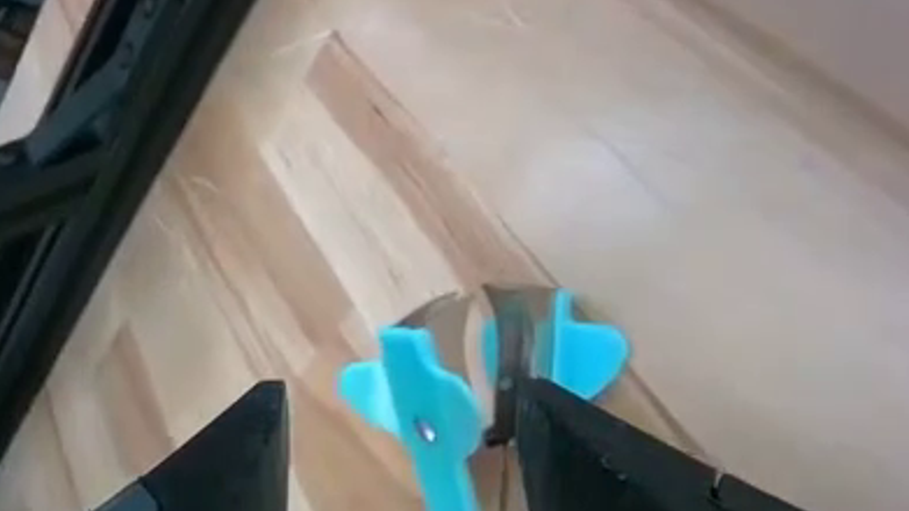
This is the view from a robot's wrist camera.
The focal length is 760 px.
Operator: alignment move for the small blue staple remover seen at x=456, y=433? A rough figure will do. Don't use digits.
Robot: one centimetre to the right and one centimetre down
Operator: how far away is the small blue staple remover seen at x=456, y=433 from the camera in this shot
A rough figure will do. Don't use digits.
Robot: twelve centimetres
